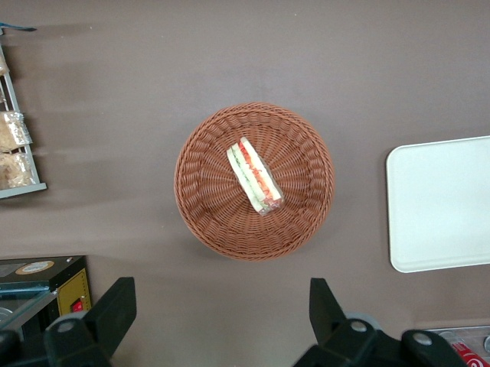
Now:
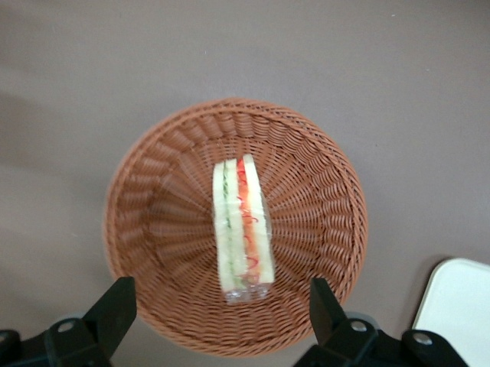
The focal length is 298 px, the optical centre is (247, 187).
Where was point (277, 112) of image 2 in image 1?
[249, 106]
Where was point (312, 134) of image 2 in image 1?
[274, 111]
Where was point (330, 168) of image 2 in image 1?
[292, 125]
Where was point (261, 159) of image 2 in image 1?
[251, 136]
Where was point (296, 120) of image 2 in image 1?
[261, 106]
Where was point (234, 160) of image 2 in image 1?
[236, 144]
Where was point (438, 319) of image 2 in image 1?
[403, 189]
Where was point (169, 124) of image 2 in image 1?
[192, 139]
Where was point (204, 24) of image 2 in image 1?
[185, 71]
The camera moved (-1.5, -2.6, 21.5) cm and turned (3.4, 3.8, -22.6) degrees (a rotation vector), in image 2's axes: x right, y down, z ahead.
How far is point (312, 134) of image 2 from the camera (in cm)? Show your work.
Same point in image 1: (274, 111)
Lens distortion: small
With the camera's turn undone = (274, 111) rotated by (-3.4, -3.8, 22.6) degrees = (278, 142)
Parallax in x = 278 − 312 = -34 px
Pixels from centre = 278 − 247 = 31 px
Depth = (focal length × move right − pixels from centre × move ahead) ÷ parallax = (298 × (-1.5) − 31 × 21.5) ÷ (-34) = (-447 − 666.5) ÷ (-34) = -1113.5 ÷ (-34) = 32.8 cm
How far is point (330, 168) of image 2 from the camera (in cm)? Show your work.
Same point in image 1: (292, 125)
Lens distortion: small
With the camera's turn undone = (292, 125) rotated by (-3.4, -3.8, 22.6) degrees = (289, 161)
Parallax in x = 289 − 330 = -41 px
Pixels from centre = 289 − 247 = 42 px
Depth = (focal length × move right − pixels from centre × move ahead) ÷ parallax = (298 × (-1.5) − 42 × 21.5) ÷ (-41) = (-447 − 903) ÷ (-41) = -1350 ÷ (-41) = 32.9 cm
